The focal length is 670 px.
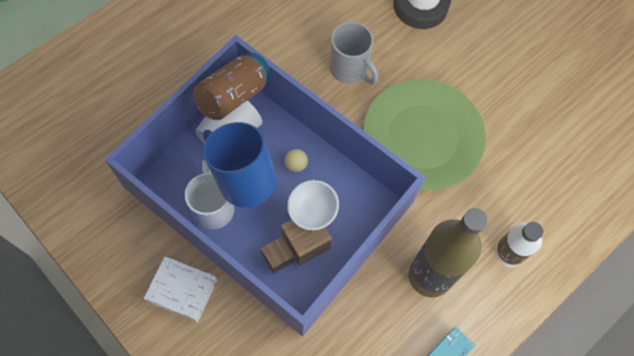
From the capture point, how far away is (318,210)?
1076 mm

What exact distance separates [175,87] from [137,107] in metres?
0.077

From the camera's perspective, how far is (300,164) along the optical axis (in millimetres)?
1141

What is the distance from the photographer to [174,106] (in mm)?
1101

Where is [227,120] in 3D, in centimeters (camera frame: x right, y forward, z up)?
(-14.9, 112.0, 9.6)

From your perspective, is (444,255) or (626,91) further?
(626,91)

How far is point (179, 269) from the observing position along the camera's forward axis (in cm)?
107.3

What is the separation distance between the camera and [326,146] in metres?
1.192

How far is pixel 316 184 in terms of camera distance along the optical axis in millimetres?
1072

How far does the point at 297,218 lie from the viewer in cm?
106.6

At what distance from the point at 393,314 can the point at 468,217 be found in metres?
0.314

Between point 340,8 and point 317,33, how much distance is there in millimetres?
73

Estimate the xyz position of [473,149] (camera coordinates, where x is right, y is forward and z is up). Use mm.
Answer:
(279, 1186, 51)

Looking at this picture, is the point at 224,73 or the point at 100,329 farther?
the point at 100,329

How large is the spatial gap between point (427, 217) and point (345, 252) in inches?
6.18

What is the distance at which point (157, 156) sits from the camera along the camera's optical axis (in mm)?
1165

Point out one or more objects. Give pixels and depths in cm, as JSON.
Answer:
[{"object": "mug", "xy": [207, 201], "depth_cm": 114.3}, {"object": "jar", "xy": [231, 86], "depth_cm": 104.6}, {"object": "block", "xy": [277, 255], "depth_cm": 107.5}]
